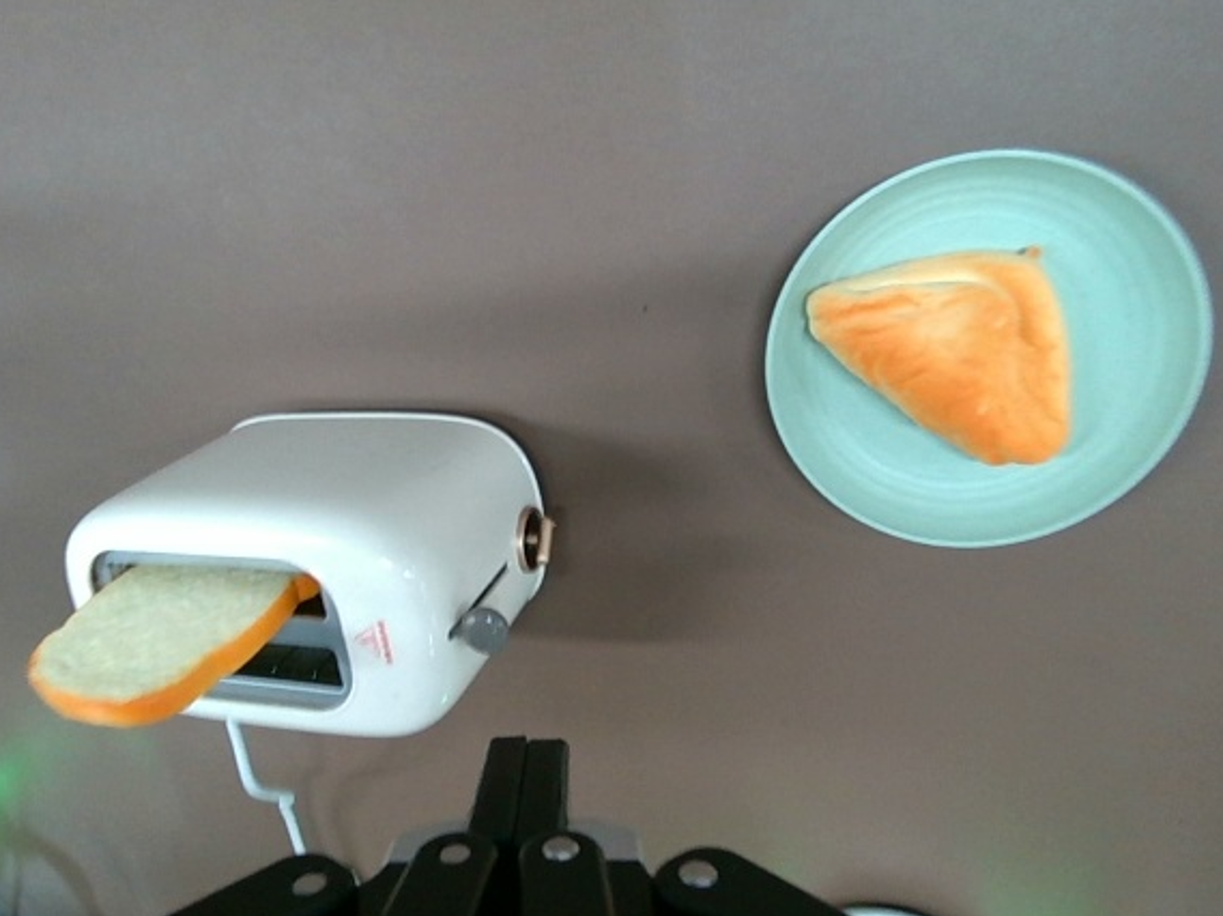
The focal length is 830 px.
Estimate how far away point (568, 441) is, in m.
0.507
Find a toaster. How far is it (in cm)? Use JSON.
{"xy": [418, 523], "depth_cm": 39.9}
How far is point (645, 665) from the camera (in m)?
0.557
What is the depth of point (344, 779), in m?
0.683
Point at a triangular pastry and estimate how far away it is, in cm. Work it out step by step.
Location: (957, 334)
Edges: (864, 379), (1067, 345)
Apparent size = sqrt((1067 - 864)^2 + (379 - 345)^2) = 206 px
Actual size: about 9.4 cm
Depth = focal length * actual size / apparent size = 830 * 9.4 / 206 = 37.9 cm
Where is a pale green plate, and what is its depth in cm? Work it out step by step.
Location: (1120, 263)
Edges: (988, 151), (988, 545)
Apparent size = 545 - 151 = 394 px
Actual size: about 19.8 cm
Depth = focal length * actual size / apparent size = 830 * 19.8 / 394 = 41.7 cm
